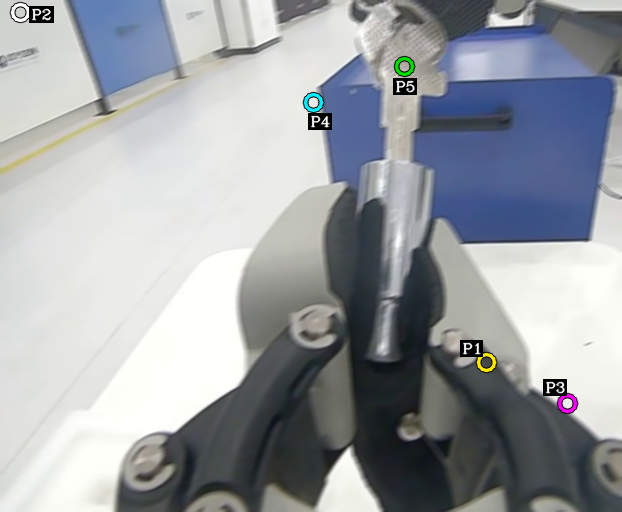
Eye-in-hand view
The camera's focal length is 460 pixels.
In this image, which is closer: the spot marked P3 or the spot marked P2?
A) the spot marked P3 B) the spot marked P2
A
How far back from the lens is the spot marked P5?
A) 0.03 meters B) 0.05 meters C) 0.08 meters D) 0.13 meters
D
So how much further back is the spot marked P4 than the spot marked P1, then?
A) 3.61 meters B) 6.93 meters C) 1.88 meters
A
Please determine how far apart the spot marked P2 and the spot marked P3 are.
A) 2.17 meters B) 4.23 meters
B
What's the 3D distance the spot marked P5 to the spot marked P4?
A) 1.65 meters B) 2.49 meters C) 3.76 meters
C
